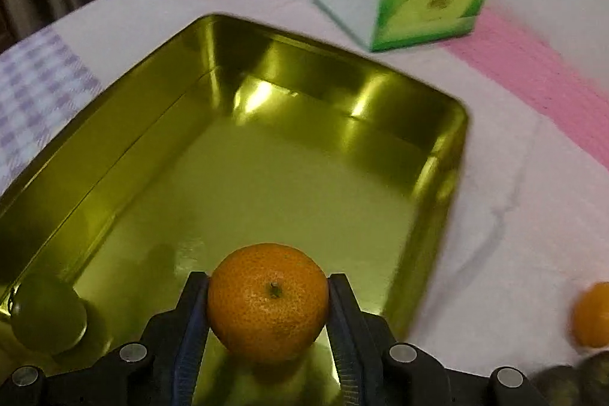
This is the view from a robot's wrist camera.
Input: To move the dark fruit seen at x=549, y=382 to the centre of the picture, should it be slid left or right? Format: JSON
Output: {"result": "left"}
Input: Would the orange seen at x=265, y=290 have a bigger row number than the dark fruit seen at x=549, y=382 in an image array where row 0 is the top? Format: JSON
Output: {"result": "no"}
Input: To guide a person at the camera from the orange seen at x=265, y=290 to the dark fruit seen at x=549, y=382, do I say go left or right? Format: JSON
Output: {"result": "right"}
